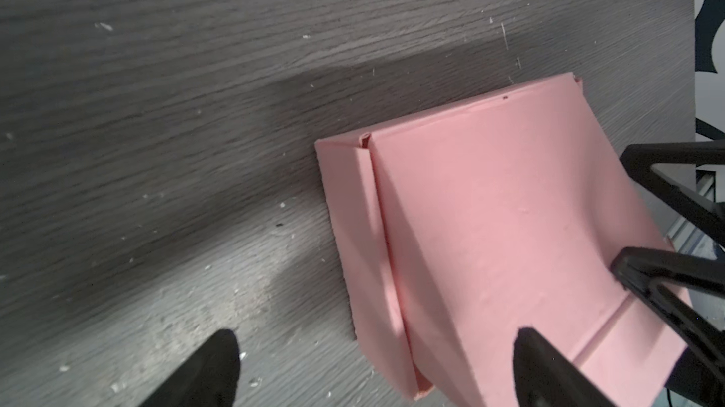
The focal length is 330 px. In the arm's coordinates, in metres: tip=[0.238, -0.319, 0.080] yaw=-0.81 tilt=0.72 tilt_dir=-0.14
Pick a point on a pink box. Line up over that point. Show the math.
Pink box: pixel (487, 208)
Where the gripper would land: (287, 277)
Error right in the picture ≈ 0.053 m
Error up in the picture ≈ 0.032 m
Picture right, in the arm's axes = (cos(yaw), sin(yaw)) = (cos(-0.81), sin(-0.81)) = (0.689, -0.724)
Picture up, in the arm's axes = (-sin(yaw), cos(yaw)) = (0.724, 0.689)
Move = error right × picture right + error up × picture up = 0.053 × (0.689, -0.724) + 0.032 × (0.724, 0.689) = (0.060, -0.016) m
New position = tip + move = (0.238, -0.319) + (0.060, -0.016) = (0.298, -0.335) m
Distance to move = √(0.060² + (-0.016)²) = 0.062 m
Lined up before moving (within 0.02 m)? 0.062 ≥ 0.02, so no
